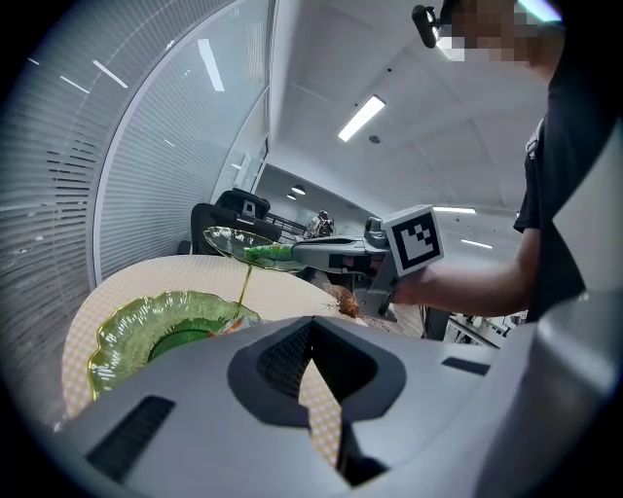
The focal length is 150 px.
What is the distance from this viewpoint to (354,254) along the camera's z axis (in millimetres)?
177

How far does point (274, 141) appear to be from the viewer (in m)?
3.011

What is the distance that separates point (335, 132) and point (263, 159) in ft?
5.874

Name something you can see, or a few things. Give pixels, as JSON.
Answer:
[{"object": "packet dish", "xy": [161, 327]}]

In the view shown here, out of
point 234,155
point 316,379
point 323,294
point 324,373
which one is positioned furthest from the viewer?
point 234,155

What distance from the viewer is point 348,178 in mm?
3695

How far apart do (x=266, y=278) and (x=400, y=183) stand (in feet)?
14.841

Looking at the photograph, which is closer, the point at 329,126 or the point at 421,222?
the point at 421,222

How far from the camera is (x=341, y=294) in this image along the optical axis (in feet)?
1.615

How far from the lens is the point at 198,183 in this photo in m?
0.919

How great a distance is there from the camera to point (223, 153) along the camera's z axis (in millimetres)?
1093

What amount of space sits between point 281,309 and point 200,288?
0.313 metres

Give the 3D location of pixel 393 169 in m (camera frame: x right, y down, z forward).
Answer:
(2.210, -2.051, 3.361)

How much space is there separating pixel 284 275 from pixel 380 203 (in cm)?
407.6

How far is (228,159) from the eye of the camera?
4.091 feet

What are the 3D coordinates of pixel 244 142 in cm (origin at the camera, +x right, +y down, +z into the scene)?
(-79.0, -124.9, 146.1)

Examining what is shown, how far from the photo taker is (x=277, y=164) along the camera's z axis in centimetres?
334.3

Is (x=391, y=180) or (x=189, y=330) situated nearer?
(x=189, y=330)
